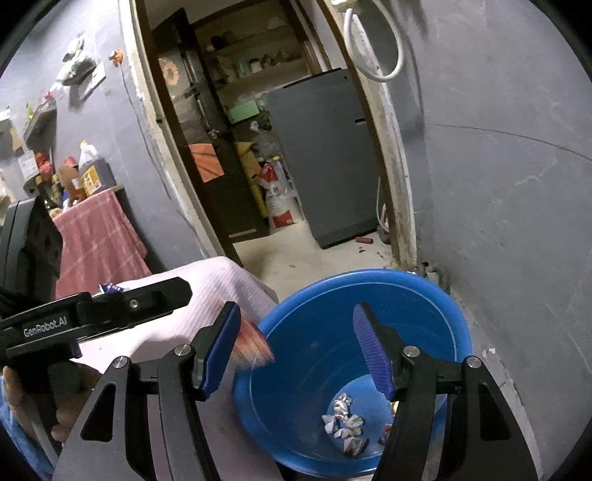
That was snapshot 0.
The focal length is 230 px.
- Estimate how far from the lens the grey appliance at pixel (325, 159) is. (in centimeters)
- 100.0 centimetres or so.
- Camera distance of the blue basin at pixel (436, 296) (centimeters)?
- It's about 22.7 centimetres away.
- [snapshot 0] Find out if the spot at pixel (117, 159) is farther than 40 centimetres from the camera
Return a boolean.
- true
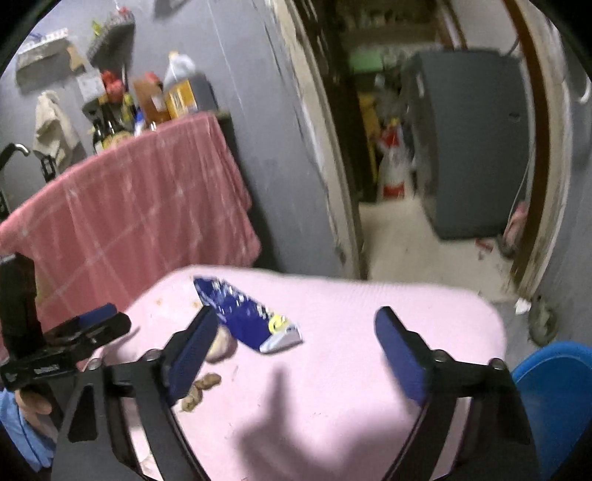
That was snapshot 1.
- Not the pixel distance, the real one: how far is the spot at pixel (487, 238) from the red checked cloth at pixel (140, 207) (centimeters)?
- The distance is about 130.9 centimetres.
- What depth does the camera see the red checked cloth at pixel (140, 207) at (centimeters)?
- About 33.6 centimetres.
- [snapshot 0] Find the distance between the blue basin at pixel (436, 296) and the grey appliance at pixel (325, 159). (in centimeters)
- It comes to 90.2 centimetres.
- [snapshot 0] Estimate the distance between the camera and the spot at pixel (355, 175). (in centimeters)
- Its depth is about 103.8 centimetres.
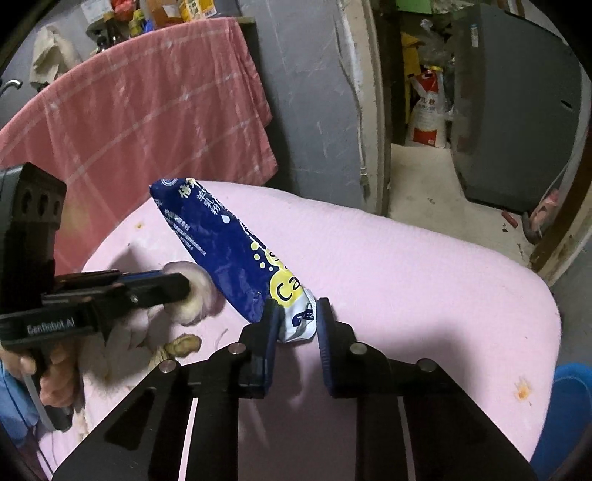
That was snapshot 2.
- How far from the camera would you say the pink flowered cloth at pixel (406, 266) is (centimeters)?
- The pink flowered cloth at pixel (406, 266) sits about 12.6 centimetres away.
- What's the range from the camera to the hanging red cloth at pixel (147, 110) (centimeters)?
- Estimated at 24.3 centimetres.
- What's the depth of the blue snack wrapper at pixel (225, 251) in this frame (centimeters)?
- I'd estimate 13.5 centimetres.
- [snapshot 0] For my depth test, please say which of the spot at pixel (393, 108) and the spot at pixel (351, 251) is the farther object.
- The spot at pixel (351, 251), I'd say.
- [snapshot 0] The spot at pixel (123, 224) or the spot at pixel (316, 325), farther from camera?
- The spot at pixel (123, 224), by depth.
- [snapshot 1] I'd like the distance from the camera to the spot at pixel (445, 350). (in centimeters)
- Maybe 12.8 centimetres.
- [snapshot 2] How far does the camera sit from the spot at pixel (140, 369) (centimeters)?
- Maybe 11.2 centimetres.
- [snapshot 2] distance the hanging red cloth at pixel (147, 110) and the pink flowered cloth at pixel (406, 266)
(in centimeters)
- That's roughly 37.8 centimetres.
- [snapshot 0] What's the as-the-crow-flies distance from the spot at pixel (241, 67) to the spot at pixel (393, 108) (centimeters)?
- Best guess: 160.3 centimetres.
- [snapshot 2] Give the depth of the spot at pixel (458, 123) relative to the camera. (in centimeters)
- It's about 78.1 centimetres away.
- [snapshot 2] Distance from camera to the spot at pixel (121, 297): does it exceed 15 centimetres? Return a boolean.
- false
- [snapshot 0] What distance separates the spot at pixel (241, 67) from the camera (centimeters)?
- I'd estimate 145.5 centimetres.
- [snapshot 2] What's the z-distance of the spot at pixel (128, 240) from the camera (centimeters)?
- The camera is 19.8 centimetres from the spot at pixel (128, 240).
